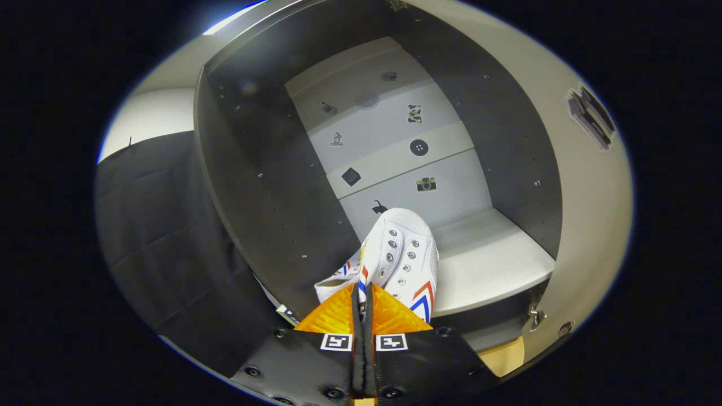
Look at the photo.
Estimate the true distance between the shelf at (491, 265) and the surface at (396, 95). 15.7 in
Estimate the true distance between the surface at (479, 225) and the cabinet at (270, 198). 13.9 in
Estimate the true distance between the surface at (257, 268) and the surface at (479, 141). 16.1 in
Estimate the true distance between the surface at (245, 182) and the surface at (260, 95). 10.5 in
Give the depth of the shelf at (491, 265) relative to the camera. 7.5 in
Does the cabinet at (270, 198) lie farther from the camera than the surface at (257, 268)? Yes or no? Yes
